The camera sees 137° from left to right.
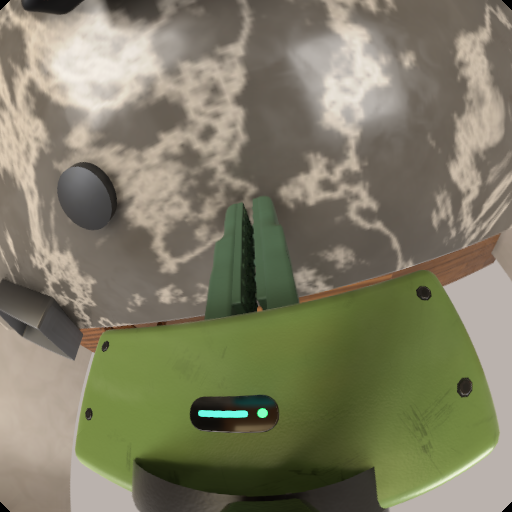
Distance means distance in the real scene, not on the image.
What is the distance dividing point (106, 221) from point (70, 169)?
50 mm

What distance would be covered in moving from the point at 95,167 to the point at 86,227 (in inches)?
2.07

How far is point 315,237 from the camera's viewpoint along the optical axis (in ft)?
0.543

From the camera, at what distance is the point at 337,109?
0.324 feet

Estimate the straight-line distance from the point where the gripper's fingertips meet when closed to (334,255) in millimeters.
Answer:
89

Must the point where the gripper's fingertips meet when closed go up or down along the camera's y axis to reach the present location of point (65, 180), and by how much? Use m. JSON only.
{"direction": "up", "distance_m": 0.017}

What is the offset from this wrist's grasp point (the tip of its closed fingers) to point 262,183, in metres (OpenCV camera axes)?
(0.007, -0.010, -0.008)

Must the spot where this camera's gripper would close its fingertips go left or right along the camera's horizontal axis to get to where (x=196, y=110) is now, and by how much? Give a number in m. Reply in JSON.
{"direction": "left", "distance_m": 0.031}

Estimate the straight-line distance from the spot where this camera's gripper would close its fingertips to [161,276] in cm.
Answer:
11.6

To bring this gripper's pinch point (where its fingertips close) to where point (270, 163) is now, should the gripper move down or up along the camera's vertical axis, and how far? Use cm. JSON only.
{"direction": "up", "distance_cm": 2.0}

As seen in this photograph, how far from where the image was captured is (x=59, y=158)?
10.0 cm

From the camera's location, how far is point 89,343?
38.01 inches

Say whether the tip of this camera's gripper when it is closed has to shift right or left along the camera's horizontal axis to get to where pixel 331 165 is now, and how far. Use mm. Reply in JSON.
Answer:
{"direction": "right", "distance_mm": 51}

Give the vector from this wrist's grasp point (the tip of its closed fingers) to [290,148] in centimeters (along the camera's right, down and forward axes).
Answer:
(2.3, -2.8, -2.4)

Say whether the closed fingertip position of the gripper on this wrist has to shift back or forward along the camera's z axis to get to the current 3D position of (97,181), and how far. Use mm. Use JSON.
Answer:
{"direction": "back", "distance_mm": 30}

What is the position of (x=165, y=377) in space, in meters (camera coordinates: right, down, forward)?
(-0.022, 0.030, 0.043)

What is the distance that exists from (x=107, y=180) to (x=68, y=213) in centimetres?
5.0

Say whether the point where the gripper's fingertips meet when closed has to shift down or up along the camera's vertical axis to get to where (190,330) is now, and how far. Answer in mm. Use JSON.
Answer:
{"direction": "down", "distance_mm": 57}

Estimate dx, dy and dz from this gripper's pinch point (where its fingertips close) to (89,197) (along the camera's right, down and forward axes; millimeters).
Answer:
(-115, -4, -27)

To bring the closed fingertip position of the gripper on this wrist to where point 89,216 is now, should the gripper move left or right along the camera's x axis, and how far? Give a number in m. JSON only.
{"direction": "left", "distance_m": 0.123}
